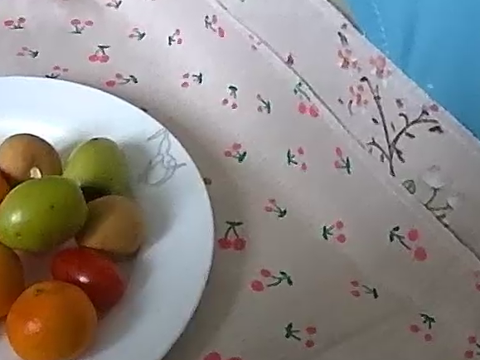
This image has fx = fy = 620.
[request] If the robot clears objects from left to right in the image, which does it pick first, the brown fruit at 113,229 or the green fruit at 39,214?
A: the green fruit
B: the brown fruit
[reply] A
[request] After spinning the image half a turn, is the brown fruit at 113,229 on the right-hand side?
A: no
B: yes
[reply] B
